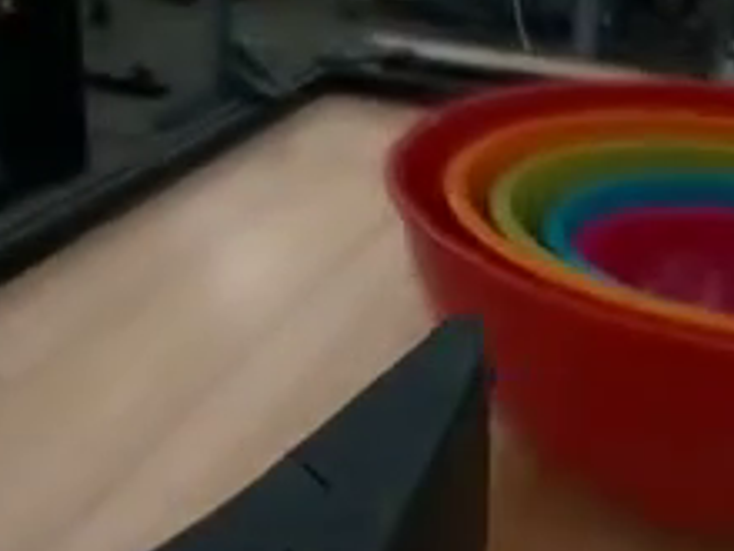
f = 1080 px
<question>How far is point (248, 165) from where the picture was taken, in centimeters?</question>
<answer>69.0 centimeters.</answer>
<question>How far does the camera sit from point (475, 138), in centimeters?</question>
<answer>44.2 centimeters.</answer>
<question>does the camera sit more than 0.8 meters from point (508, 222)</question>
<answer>No.</answer>
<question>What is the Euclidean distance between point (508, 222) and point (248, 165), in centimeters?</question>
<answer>33.5 centimeters.</answer>
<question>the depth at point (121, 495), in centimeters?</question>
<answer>39.5 centimeters.</answer>
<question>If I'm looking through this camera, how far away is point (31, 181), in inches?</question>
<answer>110.6 inches.</answer>
